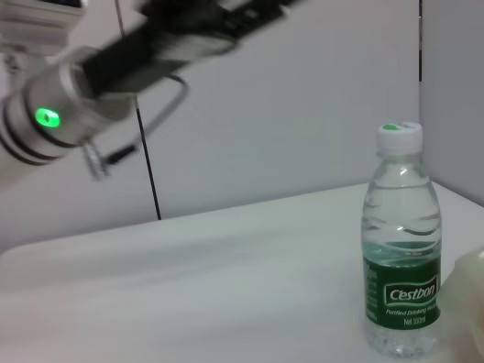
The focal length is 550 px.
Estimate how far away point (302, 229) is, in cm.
69.8
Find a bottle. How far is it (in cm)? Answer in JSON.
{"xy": [401, 220], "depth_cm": 38.5}
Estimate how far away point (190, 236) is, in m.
0.705
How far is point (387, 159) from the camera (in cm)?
38.5
